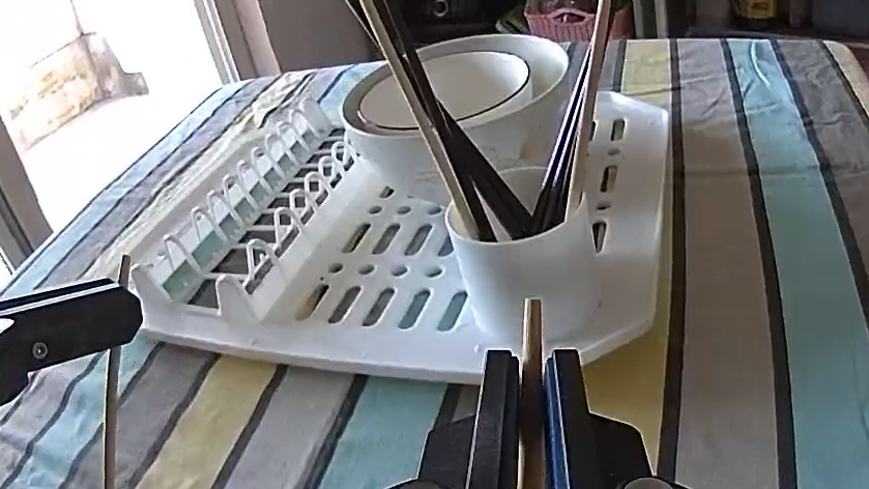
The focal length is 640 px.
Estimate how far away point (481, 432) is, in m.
0.09
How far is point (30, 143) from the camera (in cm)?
287.1
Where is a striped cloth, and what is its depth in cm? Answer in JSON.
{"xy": [818, 373], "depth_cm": 26.8}
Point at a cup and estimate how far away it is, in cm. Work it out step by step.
Position in the image: (554, 265)
Edge pixels: (462, 278), (596, 268)
Size in the image = sqrt((596 - 462)^2 + (278 - 268)^2) = 134 px
Actual size: about 6.2 cm
Distance = focal length * actual size / size in the image = 640 * 6.2 / 134 = 29.6 cm
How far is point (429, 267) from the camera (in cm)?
37.0
